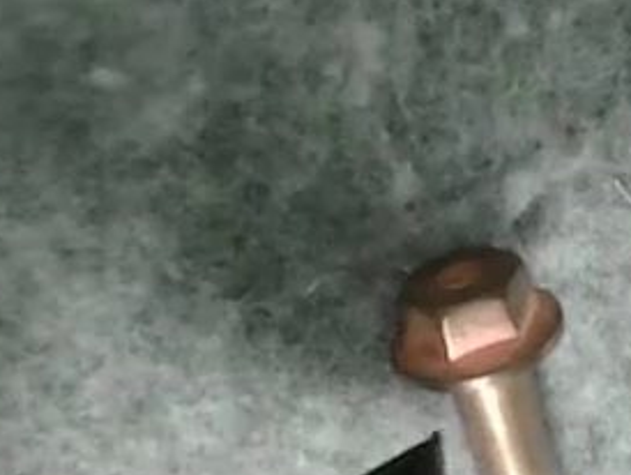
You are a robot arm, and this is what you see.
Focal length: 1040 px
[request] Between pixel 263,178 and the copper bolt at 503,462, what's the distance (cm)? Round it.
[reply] Around 4cm.
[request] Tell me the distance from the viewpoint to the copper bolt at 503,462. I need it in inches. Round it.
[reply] 5in or so.
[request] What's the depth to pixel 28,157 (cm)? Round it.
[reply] Its depth is about 11cm.
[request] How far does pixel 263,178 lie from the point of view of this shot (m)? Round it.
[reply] Roughly 0.12m.
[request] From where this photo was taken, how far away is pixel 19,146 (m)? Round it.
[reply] It's roughly 0.11m from the lens.
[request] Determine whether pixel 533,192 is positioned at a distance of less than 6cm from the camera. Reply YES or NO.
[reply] NO
